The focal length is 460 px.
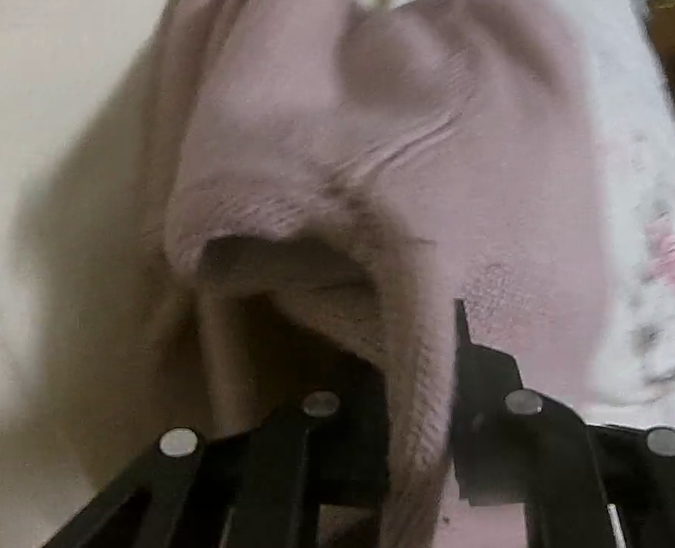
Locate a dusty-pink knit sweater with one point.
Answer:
[386, 116]

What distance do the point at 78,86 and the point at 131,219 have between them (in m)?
0.05

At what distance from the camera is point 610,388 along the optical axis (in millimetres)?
319

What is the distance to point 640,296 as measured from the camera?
1.295ft

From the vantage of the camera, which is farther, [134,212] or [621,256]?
[621,256]

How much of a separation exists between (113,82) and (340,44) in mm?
84

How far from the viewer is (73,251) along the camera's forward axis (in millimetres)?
125

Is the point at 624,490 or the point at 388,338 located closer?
the point at 624,490

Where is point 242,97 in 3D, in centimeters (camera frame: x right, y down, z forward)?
(-2.7, -4.6, 11.6)

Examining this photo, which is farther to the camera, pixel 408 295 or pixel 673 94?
pixel 673 94

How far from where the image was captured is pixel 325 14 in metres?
0.15

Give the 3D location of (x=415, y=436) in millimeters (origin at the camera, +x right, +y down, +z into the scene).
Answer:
(13, 30, 79)

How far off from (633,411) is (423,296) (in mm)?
355

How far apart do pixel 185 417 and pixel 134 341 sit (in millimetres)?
28

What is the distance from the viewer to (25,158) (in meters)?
0.12

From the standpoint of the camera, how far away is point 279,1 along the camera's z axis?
14.1 centimetres

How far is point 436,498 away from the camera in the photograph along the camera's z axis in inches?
3.04

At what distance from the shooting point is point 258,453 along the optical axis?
0.07 meters
